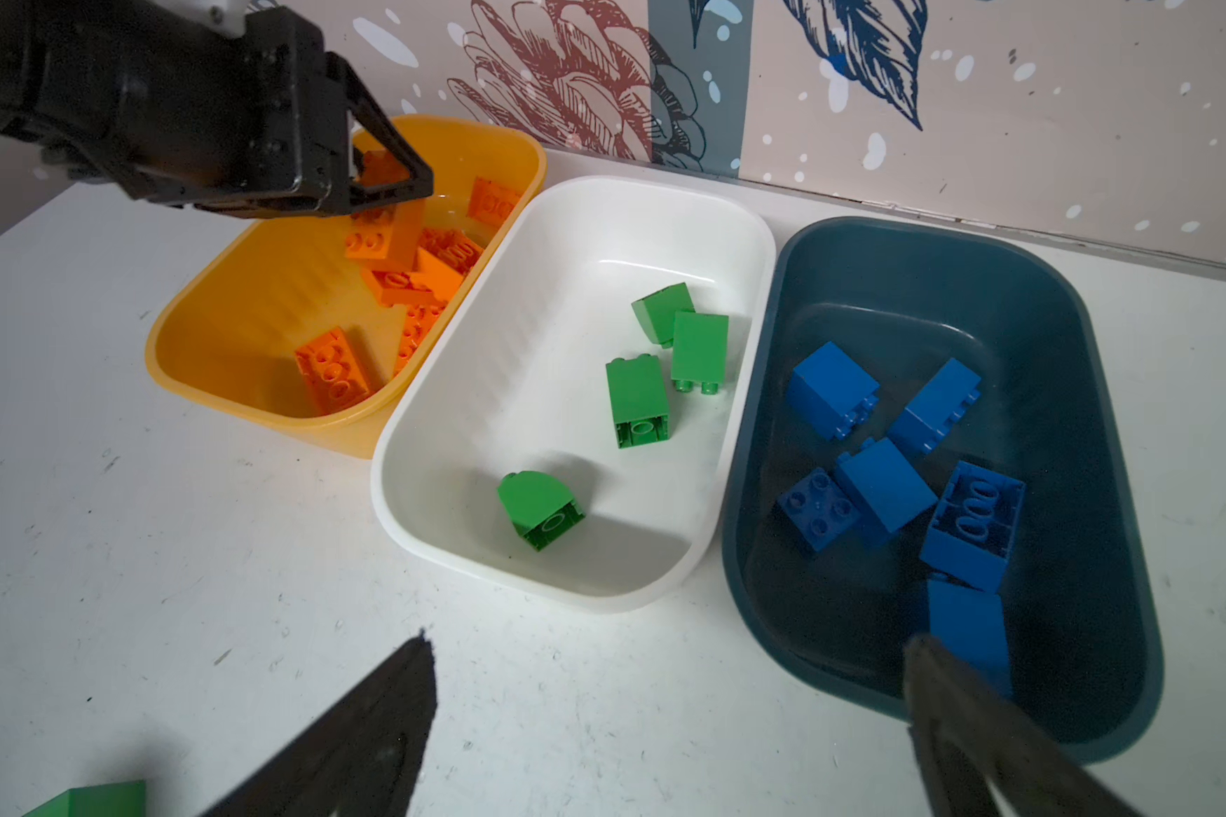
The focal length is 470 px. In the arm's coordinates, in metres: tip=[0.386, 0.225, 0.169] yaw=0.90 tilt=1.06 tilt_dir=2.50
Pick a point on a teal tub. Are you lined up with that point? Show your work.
Teal tub: pixel (1092, 383)
Going straight down, the gripper lands at: (681, 698)
Offset right in the image ~ 0.202 m
Offset up in the image ~ 0.117 m
Image right, in the arm's axes = (cos(yaw), sin(yaw)) = (cos(0.90), sin(0.90)) = (0.622, 0.783)
Image up, in the arm's axes = (-sin(yaw), cos(yaw)) = (-0.783, 0.622)
Move = offset right * image right + offset up * image up = 0.202 * (0.622, 0.783) + 0.117 * (-0.783, 0.622) = (0.034, 0.231) m
Goal = tip + move = (0.386, 0.225) + (0.034, 0.231) = (0.420, 0.456) m
Length of the move = sqrt(0.034**2 + 0.231**2) = 0.233 m
Lined up (within 0.02 m)? 0.233 >= 0.02, so no
